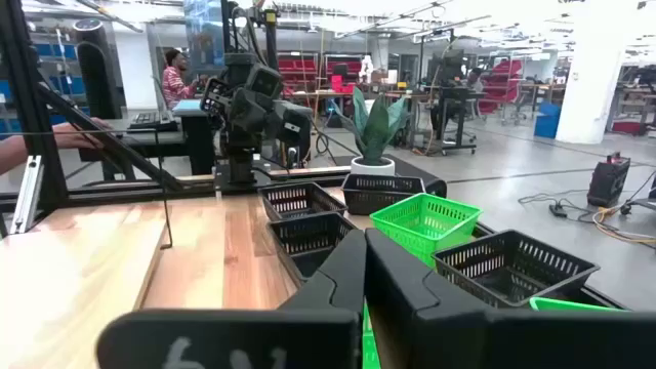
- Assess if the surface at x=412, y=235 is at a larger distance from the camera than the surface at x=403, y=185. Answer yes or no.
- no
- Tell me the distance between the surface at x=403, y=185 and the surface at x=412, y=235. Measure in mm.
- 257 mm
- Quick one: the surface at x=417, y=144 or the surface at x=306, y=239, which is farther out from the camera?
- the surface at x=417, y=144
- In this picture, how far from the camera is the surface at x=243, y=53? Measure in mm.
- 609 mm
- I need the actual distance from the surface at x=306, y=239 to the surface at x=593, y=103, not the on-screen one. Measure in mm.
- 4497 mm
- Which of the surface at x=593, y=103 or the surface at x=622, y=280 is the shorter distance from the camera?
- the surface at x=622, y=280
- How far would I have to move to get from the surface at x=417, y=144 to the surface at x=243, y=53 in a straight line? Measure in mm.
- 3356 mm
